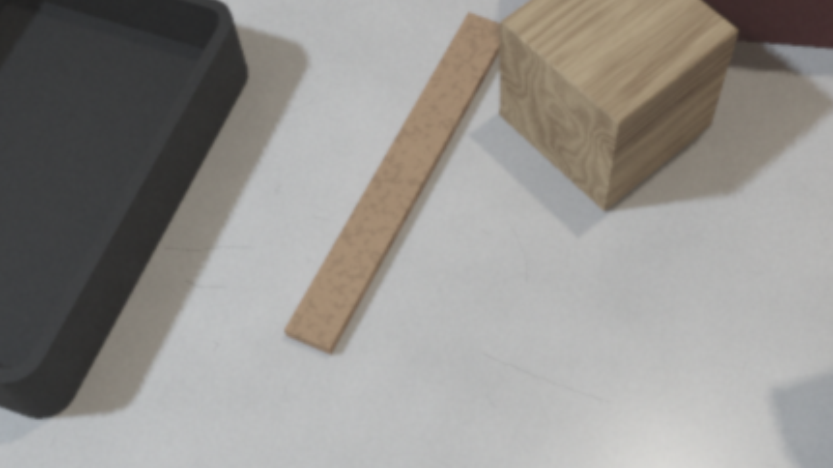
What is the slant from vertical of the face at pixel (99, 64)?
90 degrees
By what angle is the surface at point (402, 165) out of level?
0 degrees
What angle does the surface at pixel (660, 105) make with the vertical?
1 degree
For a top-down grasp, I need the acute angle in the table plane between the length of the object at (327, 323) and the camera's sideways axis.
64 degrees
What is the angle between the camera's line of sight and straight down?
29 degrees
